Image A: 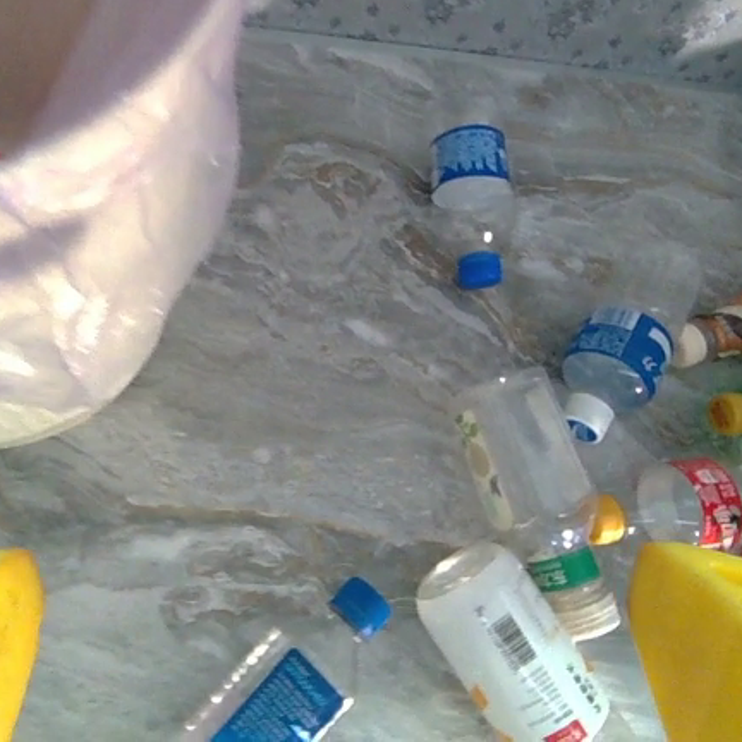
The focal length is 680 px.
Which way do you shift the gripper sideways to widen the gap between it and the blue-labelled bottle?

left

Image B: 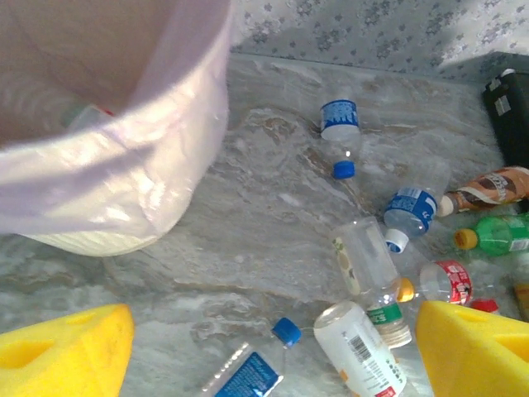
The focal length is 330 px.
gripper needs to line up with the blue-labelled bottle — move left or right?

right

